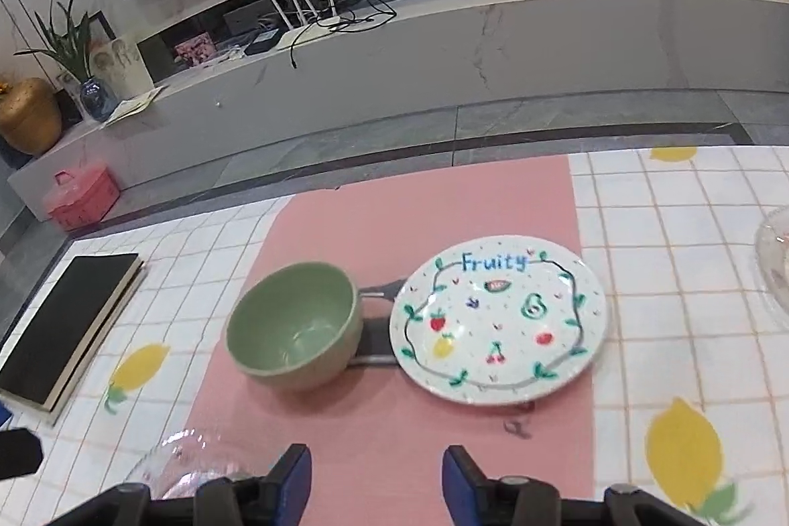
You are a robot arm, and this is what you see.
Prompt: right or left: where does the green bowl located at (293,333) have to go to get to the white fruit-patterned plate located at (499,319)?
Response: right

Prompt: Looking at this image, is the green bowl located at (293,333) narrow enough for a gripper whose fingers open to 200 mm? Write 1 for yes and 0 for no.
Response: 1

